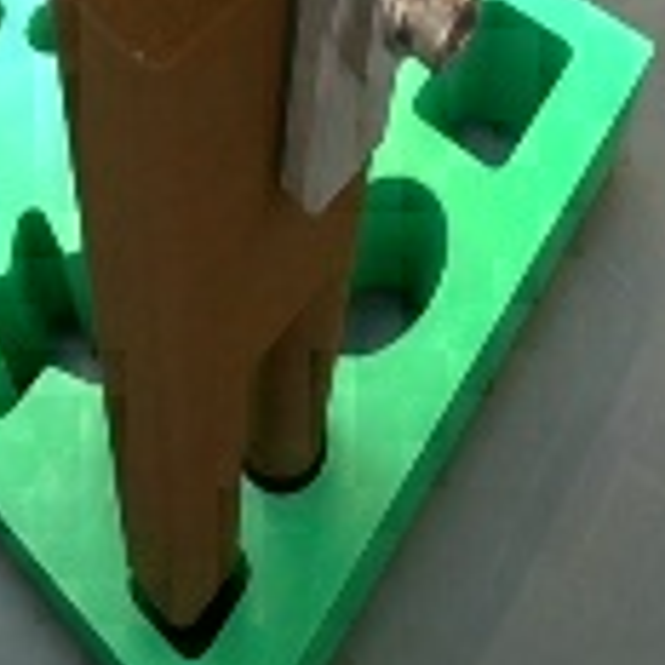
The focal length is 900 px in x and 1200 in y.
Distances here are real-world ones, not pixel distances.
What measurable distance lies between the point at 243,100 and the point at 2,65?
21.6 centimetres

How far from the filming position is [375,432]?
26.1cm

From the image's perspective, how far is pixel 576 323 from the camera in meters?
0.336

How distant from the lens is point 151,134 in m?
0.116

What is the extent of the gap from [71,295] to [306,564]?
0.120 meters

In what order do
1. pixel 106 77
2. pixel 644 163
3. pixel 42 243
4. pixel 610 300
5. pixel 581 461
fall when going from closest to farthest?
pixel 106 77 → pixel 42 243 → pixel 581 461 → pixel 610 300 → pixel 644 163

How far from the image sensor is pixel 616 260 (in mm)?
347

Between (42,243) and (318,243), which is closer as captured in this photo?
(318,243)

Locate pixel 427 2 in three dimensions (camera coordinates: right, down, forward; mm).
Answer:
(12, -31, 115)

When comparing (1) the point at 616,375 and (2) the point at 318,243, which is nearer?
(2) the point at 318,243

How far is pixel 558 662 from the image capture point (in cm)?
29.0

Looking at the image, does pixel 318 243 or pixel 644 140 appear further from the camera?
pixel 644 140

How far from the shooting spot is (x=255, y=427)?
0.234m

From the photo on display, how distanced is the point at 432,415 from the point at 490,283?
39 millimetres

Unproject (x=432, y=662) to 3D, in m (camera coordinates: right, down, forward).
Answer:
(0.030, 0.076, 0.287)

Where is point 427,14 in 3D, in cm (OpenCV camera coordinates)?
(1.2, -3.0, 11.5)

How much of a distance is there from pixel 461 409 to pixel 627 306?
0.086 m

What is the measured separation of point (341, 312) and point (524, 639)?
0.124 meters

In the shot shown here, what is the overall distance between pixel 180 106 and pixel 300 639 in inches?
5.83

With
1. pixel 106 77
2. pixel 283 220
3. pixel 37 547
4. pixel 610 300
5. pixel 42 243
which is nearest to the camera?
pixel 106 77

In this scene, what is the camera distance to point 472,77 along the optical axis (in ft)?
1.141

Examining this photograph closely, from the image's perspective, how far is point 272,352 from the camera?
8.27 inches

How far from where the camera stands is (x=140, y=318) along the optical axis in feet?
0.479
